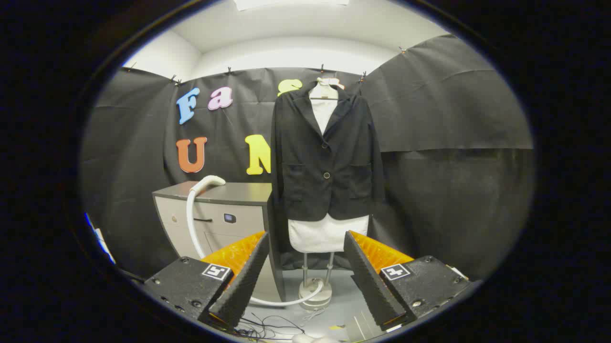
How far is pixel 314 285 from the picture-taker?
0.750 m

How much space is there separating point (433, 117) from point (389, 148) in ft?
1.269

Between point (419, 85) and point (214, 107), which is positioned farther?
point (214, 107)

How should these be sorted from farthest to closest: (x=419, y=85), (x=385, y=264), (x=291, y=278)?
(x=291, y=278) → (x=419, y=85) → (x=385, y=264)

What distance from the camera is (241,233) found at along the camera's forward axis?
0.471 m

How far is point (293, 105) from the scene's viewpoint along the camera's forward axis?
1.851 ft

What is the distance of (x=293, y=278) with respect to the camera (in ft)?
2.932

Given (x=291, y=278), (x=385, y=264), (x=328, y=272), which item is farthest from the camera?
(x=291, y=278)

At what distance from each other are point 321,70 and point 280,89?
43.1 cm

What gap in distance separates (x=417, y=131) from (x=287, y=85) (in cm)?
98.0

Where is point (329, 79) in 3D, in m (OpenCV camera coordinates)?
(0.164, -0.910, 1.041)

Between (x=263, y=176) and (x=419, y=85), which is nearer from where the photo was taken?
(x=419, y=85)

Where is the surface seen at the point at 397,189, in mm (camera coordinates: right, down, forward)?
(523, 101, 805)

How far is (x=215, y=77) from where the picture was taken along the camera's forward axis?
0.863m

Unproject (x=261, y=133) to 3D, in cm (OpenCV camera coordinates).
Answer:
(-33.5, -33.2, 100.1)

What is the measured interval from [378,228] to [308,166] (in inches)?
32.24

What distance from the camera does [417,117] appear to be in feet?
1.939

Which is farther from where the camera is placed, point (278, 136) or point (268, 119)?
point (268, 119)

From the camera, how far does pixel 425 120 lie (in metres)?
0.545

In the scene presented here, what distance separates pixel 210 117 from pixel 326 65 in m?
1.113

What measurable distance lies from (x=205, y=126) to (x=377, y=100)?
130.0 cm

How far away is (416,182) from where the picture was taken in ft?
2.153

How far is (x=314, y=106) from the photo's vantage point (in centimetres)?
58.2
